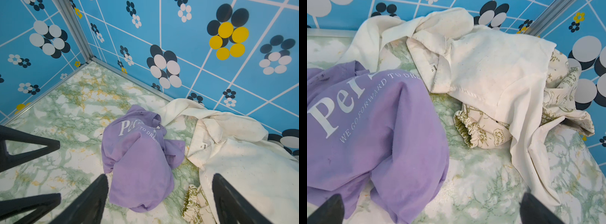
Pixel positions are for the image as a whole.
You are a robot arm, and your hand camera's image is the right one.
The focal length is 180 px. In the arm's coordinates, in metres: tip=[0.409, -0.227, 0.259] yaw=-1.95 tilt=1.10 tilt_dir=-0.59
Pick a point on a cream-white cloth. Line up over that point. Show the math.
Cream-white cloth: pixel (492, 69)
Spot straight below the gripper: (366, 221)
Error right in the image ≈ 0.211 m
Error up in the image ≈ 0.268 m
Image right, in the arm's axes = (cos(yaw), sin(yaw)) = (cos(-1.95), sin(-1.95)) = (-0.370, -0.929)
Image up, in the arm's axes = (-sin(yaw), cos(yaw)) = (0.929, -0.370)
Move = error right × image right + error up × image up = 0.211 × (-0.370, -0.929) + 0.268 × (0.929, -0.370) = (0.171, -0.295) m
Goal = tip + move = (0.409, -0.227) + (0.171, -0.295) = (0.580, -0.522) m
Distance to move = √(0.171² + (-0.295)²) = 0.341 m
Lined up to begin with (within 0.02 m)? 0.341 ≥ 0.02, so no
